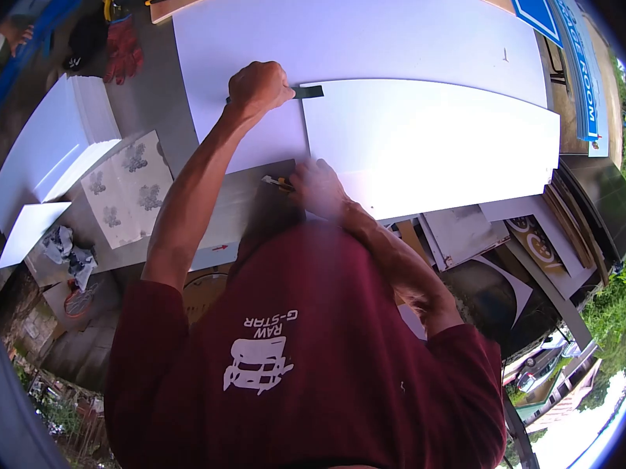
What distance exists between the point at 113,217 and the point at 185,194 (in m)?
0.466

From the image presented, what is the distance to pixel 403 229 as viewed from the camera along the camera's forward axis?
1.354 m

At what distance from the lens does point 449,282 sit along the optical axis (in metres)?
1.127

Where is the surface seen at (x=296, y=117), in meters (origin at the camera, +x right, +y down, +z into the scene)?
(-0.031, -0.235, 0.444)

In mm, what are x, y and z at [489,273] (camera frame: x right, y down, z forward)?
(1011, 212, 1083)

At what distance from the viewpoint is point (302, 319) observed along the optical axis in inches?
8.72

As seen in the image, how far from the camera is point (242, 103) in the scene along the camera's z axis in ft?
0.900

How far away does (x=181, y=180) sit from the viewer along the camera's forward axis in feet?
0.896

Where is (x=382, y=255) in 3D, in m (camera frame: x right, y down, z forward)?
(0.117, 0.035, 0.392)

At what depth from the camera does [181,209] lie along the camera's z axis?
0.267 m

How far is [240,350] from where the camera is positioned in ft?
0.666

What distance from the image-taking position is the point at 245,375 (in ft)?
0.583

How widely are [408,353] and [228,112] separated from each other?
0.364 metres

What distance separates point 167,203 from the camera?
0.268 m

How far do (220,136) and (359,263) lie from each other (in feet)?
0.825

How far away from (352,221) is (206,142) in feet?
0.886
